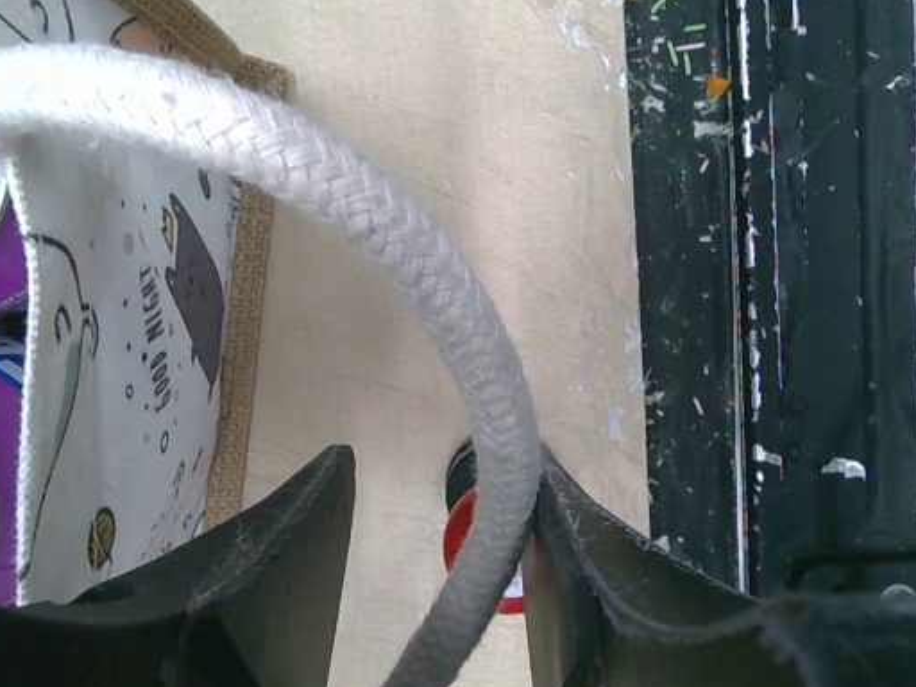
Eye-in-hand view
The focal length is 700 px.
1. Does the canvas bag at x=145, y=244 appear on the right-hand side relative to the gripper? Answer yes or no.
No
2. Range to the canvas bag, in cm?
15.8 cm
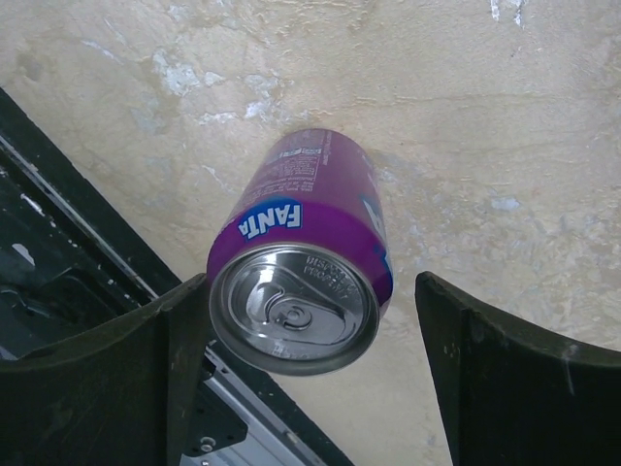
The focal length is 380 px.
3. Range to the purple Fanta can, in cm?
11.1 cm
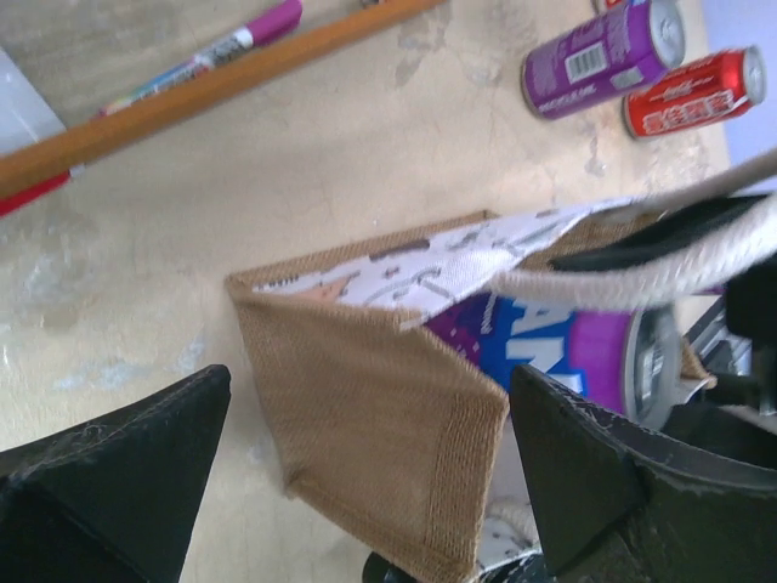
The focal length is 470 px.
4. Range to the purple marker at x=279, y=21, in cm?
27.4 cm
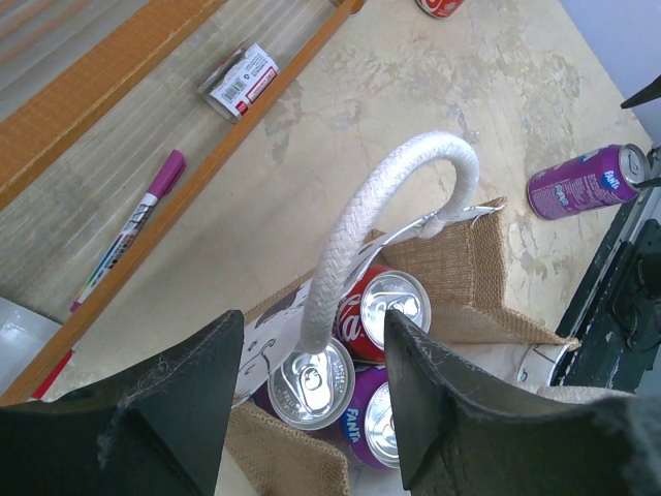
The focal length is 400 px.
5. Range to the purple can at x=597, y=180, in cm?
42.6 cm
